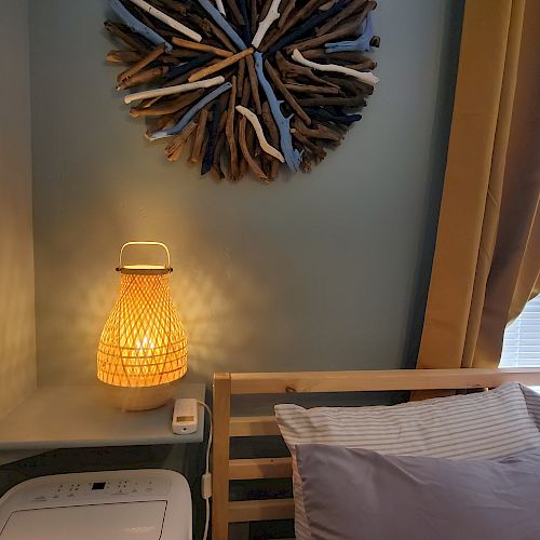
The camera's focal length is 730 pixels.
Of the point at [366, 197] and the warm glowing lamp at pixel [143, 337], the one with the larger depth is the point at [366, 197].
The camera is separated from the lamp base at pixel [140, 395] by 1.54 m.
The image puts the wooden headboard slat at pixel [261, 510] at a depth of 1.66 m.
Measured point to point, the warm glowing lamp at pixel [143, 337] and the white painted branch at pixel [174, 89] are 0.55 m apart.
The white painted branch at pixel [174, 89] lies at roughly 1.62 m from the camera.
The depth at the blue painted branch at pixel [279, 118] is 1.66 m.
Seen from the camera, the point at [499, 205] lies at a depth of 1.71 m.
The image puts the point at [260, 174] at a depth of 1.68 m.
